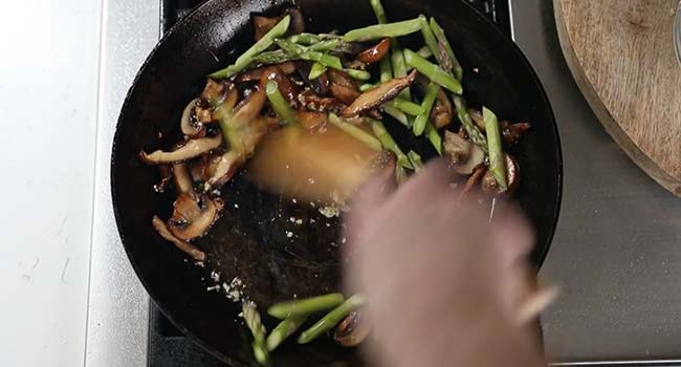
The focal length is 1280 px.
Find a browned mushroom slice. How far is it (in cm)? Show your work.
Location: (183, 151)
Opposite edges: (143, 160), (221, 142)
Size in the image = sqrt((221 - 143)^2 + (160 - 142)^2) = 80 px
True size ≈ 4.9 cm
Distance from the camera = focal length * true size / size in the image = 1280 * 4.9 / 80 = 78.4 cm
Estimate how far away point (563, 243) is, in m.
0.816
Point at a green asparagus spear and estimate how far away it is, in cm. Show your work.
Location: (495, 148)
Opposite edges: (486, 107), (502, 189)
Size in the image = sqrt((502 - 486)^2 + (189 - 107)^2) = 84 px
True size ≈ 5.1 cm
Distance from the camera = focal length * true size / size in the image = 1280 * 5.1 / 84 = 77.7 cm
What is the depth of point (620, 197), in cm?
82.7
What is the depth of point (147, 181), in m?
0.778
